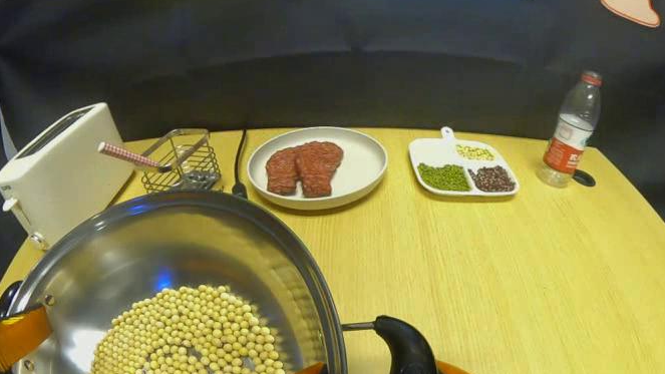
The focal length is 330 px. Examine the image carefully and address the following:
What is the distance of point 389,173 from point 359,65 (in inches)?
8.89

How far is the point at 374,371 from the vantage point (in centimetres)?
22.2

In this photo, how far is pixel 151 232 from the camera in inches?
9.06

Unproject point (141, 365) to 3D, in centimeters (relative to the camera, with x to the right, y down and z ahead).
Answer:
(-14.7, 13.8, 17.2)

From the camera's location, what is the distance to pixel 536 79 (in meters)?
0.49

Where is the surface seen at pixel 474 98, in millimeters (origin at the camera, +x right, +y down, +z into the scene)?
(256, -195, 540)

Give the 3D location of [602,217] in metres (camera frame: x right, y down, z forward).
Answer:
(0.417, 0.035, 0.372)

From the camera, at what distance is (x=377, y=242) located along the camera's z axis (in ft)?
1.19

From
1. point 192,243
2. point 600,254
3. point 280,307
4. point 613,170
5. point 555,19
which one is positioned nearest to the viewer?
point 280,307

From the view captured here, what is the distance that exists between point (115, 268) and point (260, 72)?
0.44 metres

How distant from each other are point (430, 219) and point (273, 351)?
278 mm

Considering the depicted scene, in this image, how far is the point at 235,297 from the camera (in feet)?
0.71

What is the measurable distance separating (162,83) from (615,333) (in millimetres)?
836

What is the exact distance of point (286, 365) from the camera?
17.2 centimetres

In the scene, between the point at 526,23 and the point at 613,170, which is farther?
the point at 613,170

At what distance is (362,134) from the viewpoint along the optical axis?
52.3cm

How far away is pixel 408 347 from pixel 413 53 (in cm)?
52.4

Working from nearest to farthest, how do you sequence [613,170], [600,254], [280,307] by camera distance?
[280,307] < [600,254] < [613,170]

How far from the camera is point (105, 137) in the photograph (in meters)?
0.41

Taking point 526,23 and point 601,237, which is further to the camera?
point 526,23

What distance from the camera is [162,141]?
0.40 meters

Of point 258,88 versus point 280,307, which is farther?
point 258,88

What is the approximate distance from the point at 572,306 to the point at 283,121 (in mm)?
574
